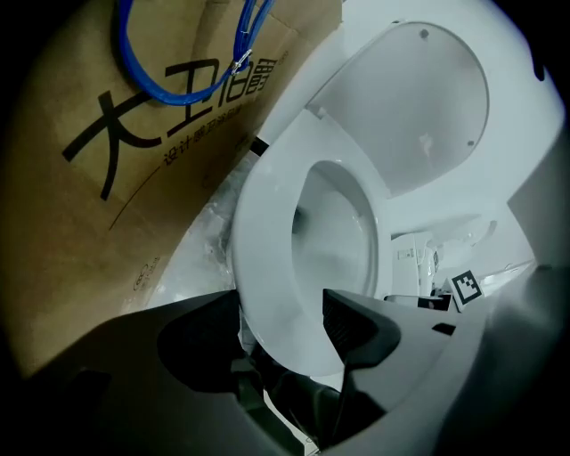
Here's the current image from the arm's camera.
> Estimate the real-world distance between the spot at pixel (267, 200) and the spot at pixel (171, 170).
6.1 inches
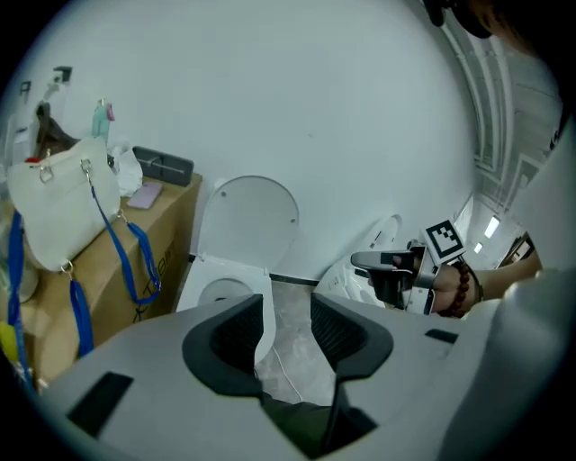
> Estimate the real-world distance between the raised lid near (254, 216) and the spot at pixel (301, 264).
28.3 inches
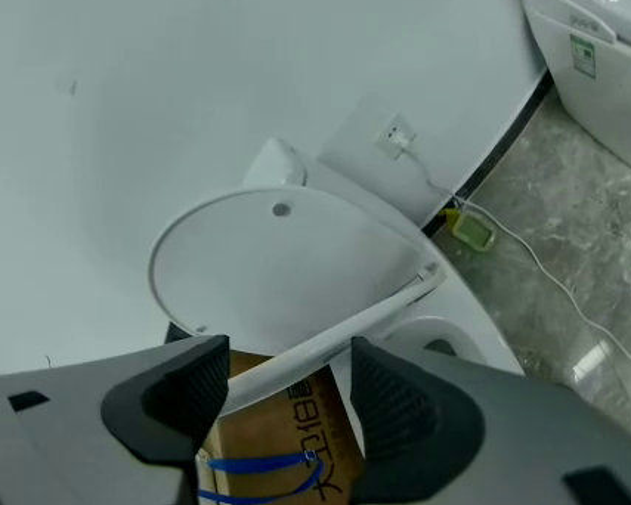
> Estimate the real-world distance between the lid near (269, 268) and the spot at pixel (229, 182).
9.5 inches
